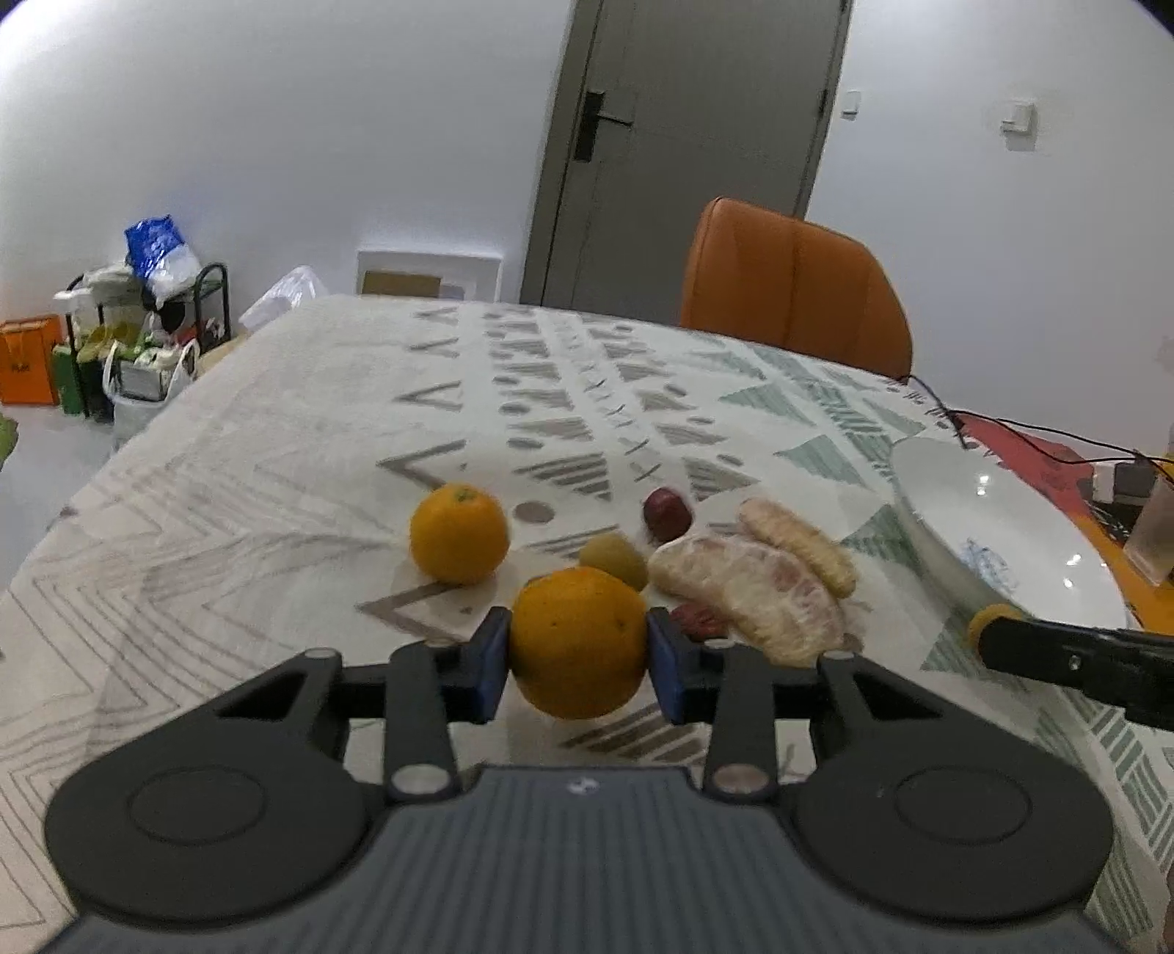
Before the grasp: does the small orange located at (458, 531) fit within a 80 mm grip aperture? Write 1 for yes and 0 for no.
=> 1
Of the large orange located at (577, 630) and the red fruit located at (666, 511), which is a longer way from the camera? Reply in plain English.
=> It would be the red fruit.
How far is the small orange located at (458, 531) from where the picture was taken? Roughly is fine. Reply in plain English.
=> Approximately 190 mm.
